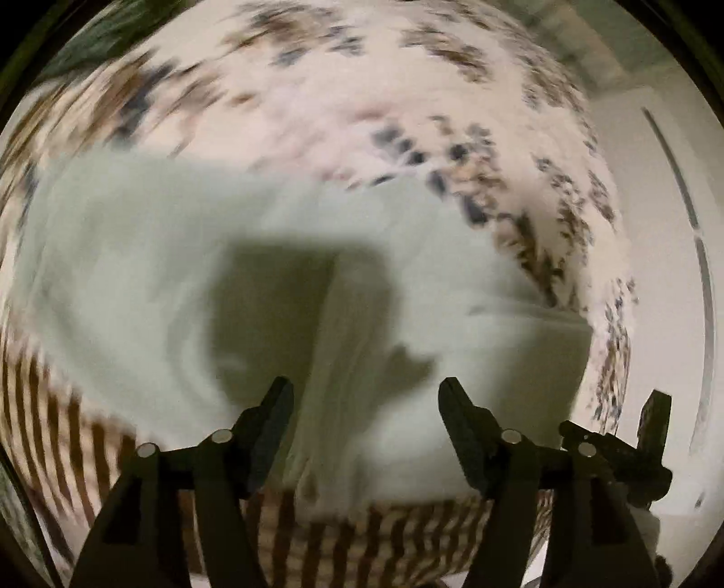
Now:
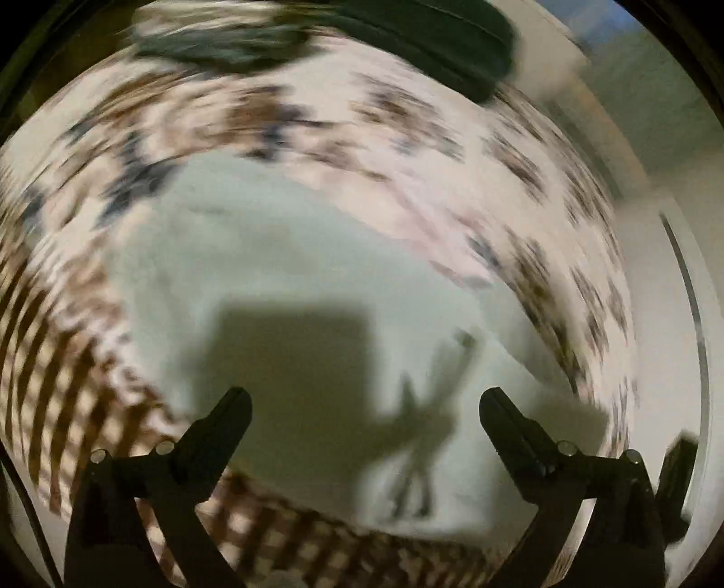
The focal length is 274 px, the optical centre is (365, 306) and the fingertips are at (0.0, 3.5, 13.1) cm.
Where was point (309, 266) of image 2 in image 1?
[163, 227]
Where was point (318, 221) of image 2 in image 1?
[169, 177]
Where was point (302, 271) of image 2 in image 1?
[157, 235]
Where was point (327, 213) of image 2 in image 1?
[179, 163]
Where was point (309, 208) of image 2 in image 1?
[160, 166]
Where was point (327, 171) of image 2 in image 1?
[184, 117]
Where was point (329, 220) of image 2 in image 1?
[180, 170]
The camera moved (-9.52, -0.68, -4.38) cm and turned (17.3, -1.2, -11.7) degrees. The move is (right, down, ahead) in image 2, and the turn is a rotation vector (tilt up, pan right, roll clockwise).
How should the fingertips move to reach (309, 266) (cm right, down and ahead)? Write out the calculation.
In image 1: (163, 227)
Lens distortion: too large to triangulate
Estimated depth ≈ 23.3 cm
Right of the camera ≈ -4.9 cm
Down from the camera ≈ -3.5 cm
From the fingertips = (right, down, depth) - fingertips = (-4.9, -3.5, 23.3) - (0.0, 3.5, 13.1) = (-4.9, -7.0, 10.2) cm
Would closing now pinch that exact spot? no
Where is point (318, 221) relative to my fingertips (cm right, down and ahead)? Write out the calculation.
In image 1: (169, 177)
Lens distortion: too large to triangulate
Estimated depth ≈ 25.0 cm
Right of the camera ≈ -4.5 cm
Down from the camera ≈ -8.1 cm
From the fingertips = (right, down, depth) - fingertips = (-4.5, -8.1, 25.0) - (0.0, 3.5, 13.1) = (-4.5, -11.6, 11.9) cm
Would closing now pinch that exact spot? no
